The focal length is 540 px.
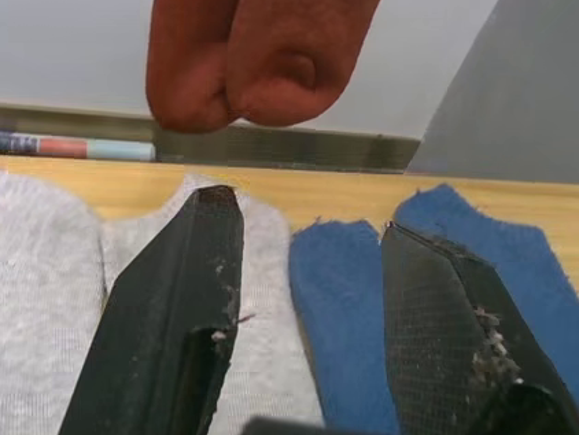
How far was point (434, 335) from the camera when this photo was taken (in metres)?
0.077

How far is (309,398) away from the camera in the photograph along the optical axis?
0.221 meters

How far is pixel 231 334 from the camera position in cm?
6.5

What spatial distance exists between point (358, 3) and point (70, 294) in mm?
180

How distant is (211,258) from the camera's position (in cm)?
7.1

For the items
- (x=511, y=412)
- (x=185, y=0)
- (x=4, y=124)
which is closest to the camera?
(x=511, y=412)

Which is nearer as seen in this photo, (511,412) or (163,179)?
(511,412)

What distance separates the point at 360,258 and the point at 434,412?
21.1 cm

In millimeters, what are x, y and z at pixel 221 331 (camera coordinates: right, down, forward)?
(-8, 13, 63)

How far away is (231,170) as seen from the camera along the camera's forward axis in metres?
0.302

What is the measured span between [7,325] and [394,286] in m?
0.176

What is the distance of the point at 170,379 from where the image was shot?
0.058 metres

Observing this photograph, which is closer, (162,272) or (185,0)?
(162,272)

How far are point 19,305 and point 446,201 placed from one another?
23.6cm

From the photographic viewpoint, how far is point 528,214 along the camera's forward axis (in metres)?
0.345

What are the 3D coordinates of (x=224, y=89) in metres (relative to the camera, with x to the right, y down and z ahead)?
(-0.034, -0.066, 0.275)

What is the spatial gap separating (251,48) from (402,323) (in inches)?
7.72

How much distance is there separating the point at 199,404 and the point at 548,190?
0.358m

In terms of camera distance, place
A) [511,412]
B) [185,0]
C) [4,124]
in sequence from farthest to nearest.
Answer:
1. [4,124]
2. [185,0]
3. [511,412]

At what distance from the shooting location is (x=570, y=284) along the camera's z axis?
29.5 centimetres

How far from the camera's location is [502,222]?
12.95 inches

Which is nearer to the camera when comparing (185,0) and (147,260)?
(147,260)

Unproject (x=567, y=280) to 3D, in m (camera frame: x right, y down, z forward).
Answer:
(0.149, 0.034, 0.298)
